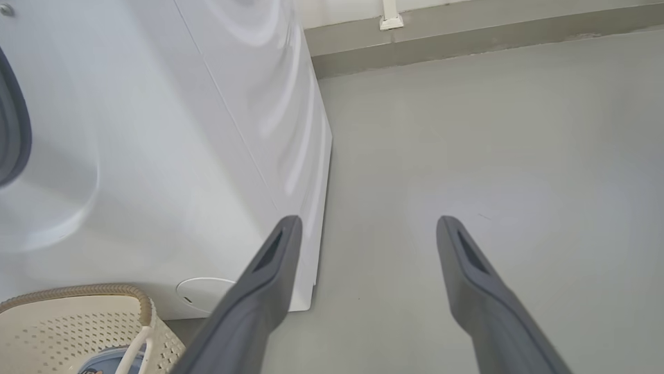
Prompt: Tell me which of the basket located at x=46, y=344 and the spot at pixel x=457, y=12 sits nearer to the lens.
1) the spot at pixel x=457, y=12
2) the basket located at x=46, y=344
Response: 2

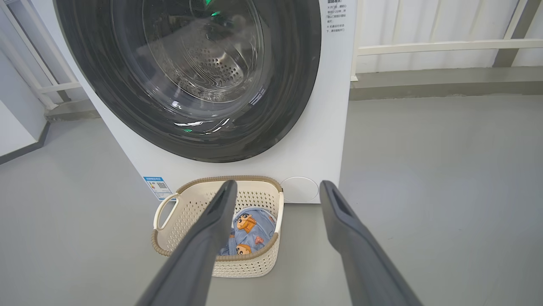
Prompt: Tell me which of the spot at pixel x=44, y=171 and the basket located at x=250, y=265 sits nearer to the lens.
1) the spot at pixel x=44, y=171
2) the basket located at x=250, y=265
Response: 2

